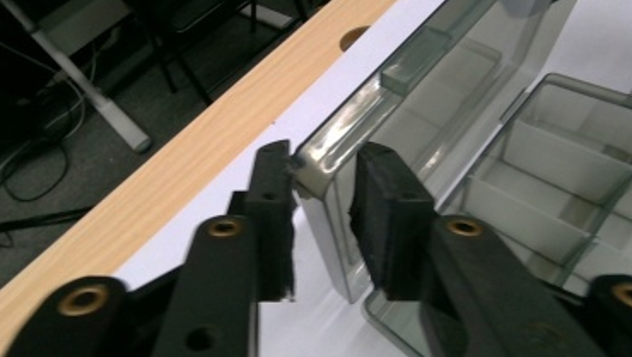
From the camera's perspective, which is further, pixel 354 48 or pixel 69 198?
pixel 69 198

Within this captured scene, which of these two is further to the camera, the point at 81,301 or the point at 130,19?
the point at 130,19

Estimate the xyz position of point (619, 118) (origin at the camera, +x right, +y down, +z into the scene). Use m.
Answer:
(0.186, -0.037, 0.234)

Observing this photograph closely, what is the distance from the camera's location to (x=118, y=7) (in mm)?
1363

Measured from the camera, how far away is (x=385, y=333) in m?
0.19

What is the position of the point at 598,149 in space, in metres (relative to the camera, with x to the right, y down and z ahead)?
(0.186, -0.019, 0.251)

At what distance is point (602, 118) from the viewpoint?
0.24 meters

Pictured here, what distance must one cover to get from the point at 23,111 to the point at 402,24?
67.41 inches

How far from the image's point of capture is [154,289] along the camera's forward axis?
69mm

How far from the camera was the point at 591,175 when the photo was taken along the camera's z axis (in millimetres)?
220

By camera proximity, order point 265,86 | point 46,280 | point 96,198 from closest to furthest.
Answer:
point 46,280, point 265,86, point 96,198

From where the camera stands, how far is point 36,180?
1.37 m

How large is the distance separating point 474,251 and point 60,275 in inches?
14.45

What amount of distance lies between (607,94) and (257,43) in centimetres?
149.6

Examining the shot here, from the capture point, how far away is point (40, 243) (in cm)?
121.0

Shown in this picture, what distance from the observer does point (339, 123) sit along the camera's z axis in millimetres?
118
